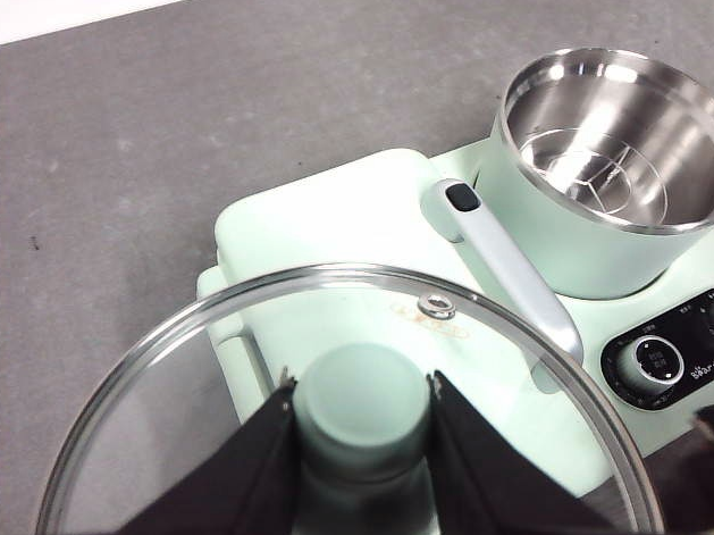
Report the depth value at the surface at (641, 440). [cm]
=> 30.8 cm
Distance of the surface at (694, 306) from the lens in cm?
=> 35.1 cm
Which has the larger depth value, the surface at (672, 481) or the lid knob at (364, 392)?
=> the surface at (672, 481)
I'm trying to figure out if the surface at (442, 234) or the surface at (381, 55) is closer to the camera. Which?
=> the surface at (442, 234)
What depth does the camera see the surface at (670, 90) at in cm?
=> 36.1 cm
